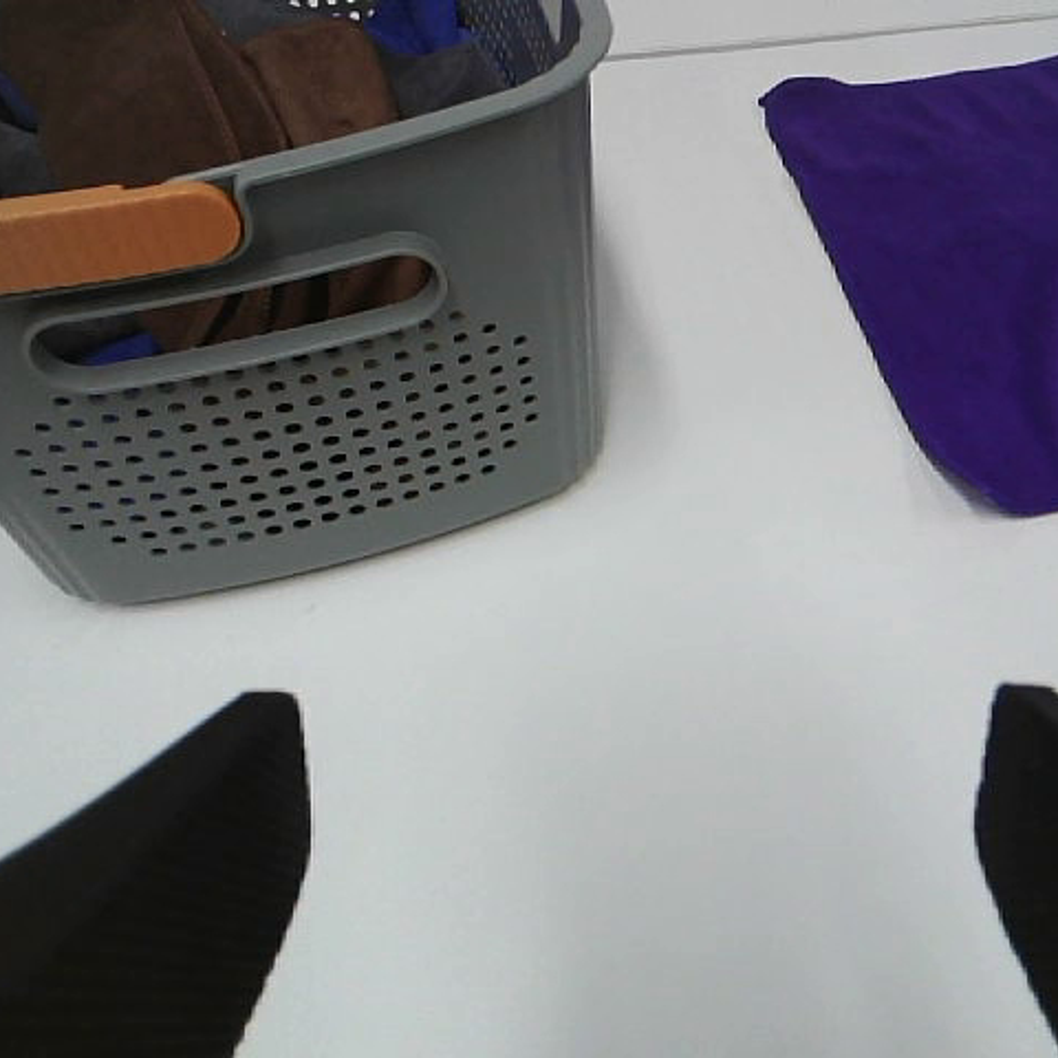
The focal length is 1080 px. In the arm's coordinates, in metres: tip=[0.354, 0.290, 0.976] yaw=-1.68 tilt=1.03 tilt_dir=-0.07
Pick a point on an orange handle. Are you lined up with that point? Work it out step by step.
Orange handle: at (87, 236)
Where the gripper would land, going straight down: below the image
Offset right in the image ≈ -0.146 m
Offset up in the image ≈ 0.175 m
Image right, in the arm's axes = (cos(yaw), sin(yaw)) = (cos(-1.68), sin(-1.68)) = (-0.109, -0.994)
Image up, in the arm's axes = (-sin(yaw), cos(yaw)) = (0.994, -0.109)
Move = offset right × image right + offset up × image up = -0.146 × (-0.109, -0.994) + 0.175 × (0.994, -0.109) = (0.190, 0.126) m
Goal = tip + move = (0.354, 0.290) + (0.190, 0.126) = (0.544, 0.416) m
Distance to move = √(0.190² + 0.126²) = 0.228 m
Lined up (within 0.02 m)? 0.228 ≥ 0.02, so no
